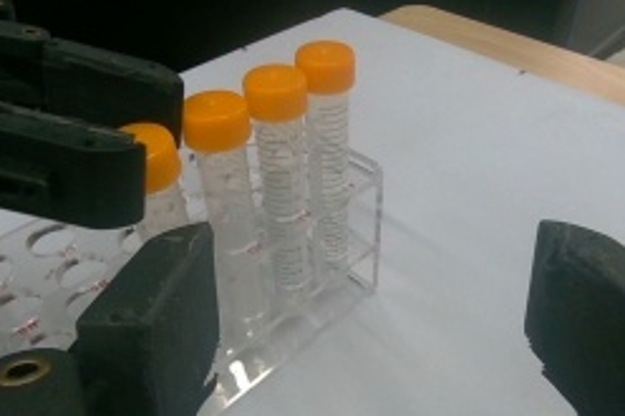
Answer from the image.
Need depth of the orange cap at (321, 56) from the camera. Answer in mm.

185

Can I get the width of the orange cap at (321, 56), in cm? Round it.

2

